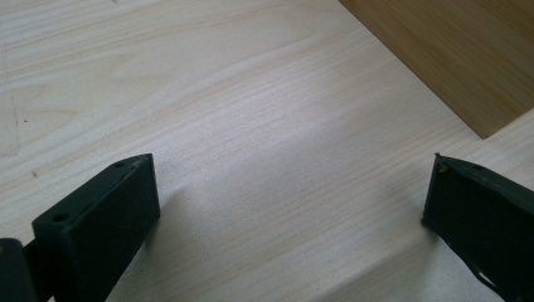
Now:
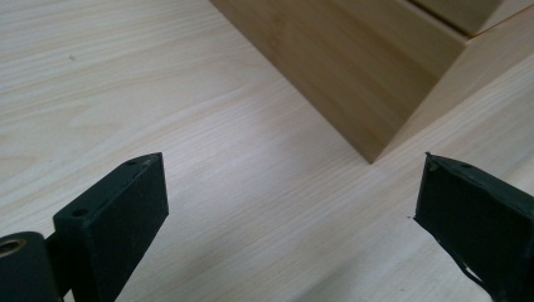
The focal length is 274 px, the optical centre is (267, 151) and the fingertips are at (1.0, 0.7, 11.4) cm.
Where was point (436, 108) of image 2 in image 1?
out of view
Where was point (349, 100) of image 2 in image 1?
[467, 50]
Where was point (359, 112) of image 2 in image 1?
[482, 68]
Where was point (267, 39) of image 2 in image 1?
out of view
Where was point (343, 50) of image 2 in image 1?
out of view
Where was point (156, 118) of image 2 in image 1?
[210, 71]
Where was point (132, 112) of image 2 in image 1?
[182, 63]
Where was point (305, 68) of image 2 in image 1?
[400, 10]
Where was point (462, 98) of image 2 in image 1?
out of view
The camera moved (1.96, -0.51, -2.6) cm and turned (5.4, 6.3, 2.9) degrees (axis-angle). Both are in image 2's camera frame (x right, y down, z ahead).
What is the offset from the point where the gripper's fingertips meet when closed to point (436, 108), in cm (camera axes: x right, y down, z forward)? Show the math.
In image 1: out of view, so can't triangulate
Estimated depth ≈ 13.2 cm
Right of the camera = (x - centre x) · depth / focal length = (436 - 267) · 13.2 / 274 = 8.1 cm
Down from the camera = (y - centre y) · depth / focal length = (108 - 151) · 13.2 / 274 = -2.1 cm
Offset = (right, down, depth) - fingertips = (8.1, -2.1, 13.2) - (1.0, 0.7, 11.4) = (7.1, -2.8, 1.8) cm
Between the fingers? no
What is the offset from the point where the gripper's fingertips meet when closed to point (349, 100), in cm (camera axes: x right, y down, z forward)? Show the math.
In image 1: (467, 50)
Lens distortion: small
With the camera's turn undone = (467, 50) rotated by (-5.4, -6.3, -2.9) degrees = (415, 76)
Disparity in x = 415 - 349 = 66 px
Pixels from centre = 415 - 267 = 148 px
Depth = (focal length · move right - pixels from centre · move ahead) / disparity = (274 · 1.96 - 148 · (-2.6)) / 66 = (537.04 - (-384.8)) / 66 = 921.84 / 66 = 14.0 cm
Right of the camera = (x - centre x) · depth / focal length = (349 - 267) · 14.0 / 274 = 4.2 cm
Down from the camera = (y - centre y) · depth / focal length = (100 - 151) · 14.0 / 274 = -2.6 cm
Offset = (right, down, depth) - fingertips = (4.2, -2.6, 14.0) - (1.0, 0.7, 11.4) = (3.2, -3.3, 2.6) cm
Between the fingers? no
